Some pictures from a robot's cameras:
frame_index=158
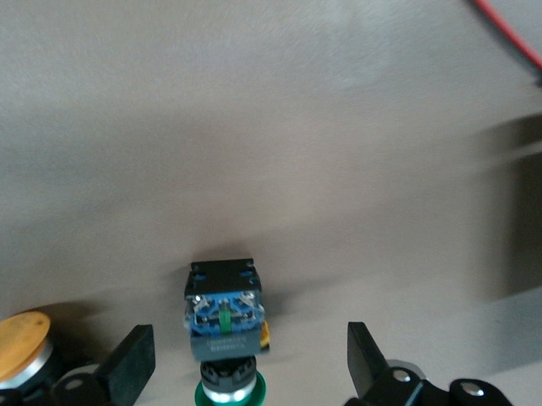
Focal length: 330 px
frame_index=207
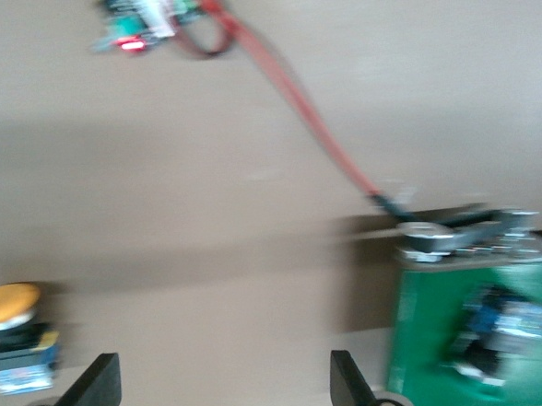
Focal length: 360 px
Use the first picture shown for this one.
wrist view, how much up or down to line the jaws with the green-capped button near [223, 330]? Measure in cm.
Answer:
0.4 cm up
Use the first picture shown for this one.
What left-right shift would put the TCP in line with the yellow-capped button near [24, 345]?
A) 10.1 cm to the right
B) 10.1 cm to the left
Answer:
B
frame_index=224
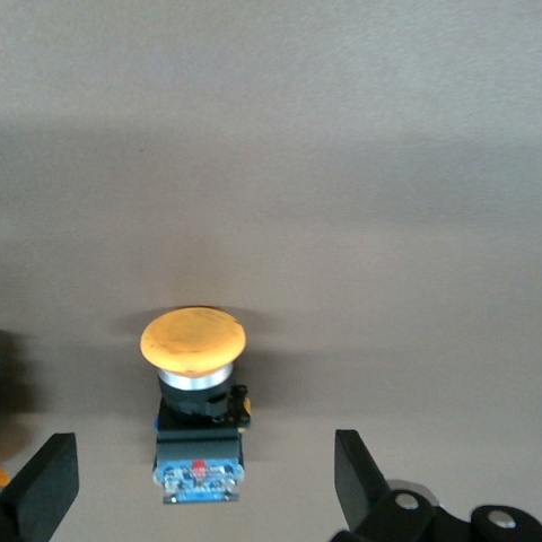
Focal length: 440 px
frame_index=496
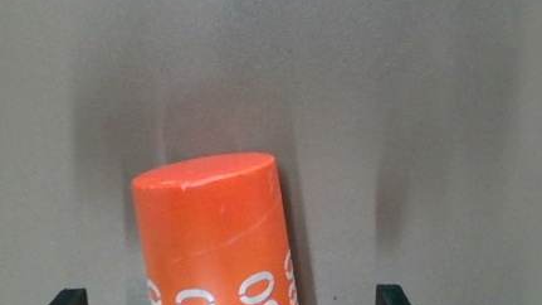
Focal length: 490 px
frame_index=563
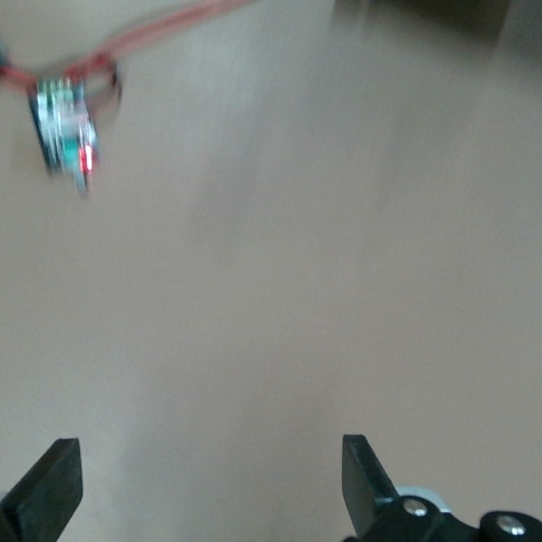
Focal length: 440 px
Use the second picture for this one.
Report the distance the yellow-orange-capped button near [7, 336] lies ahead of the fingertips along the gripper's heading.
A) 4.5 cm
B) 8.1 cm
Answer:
B
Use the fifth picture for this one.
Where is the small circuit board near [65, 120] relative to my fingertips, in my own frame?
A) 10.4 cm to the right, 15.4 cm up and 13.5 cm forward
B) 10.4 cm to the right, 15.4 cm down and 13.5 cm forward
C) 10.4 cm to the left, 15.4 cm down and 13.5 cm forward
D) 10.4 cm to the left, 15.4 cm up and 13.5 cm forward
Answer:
D
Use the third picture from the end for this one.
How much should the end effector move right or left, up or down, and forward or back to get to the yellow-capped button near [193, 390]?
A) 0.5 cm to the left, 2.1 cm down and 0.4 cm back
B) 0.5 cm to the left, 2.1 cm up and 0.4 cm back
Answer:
B
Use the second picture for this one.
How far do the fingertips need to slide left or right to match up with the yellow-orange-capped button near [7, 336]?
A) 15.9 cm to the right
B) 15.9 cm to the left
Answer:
B
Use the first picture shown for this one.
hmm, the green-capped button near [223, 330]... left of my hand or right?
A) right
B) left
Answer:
B
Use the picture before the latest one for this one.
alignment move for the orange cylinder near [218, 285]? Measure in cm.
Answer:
0.3 cm to the left and 1.5 cm up
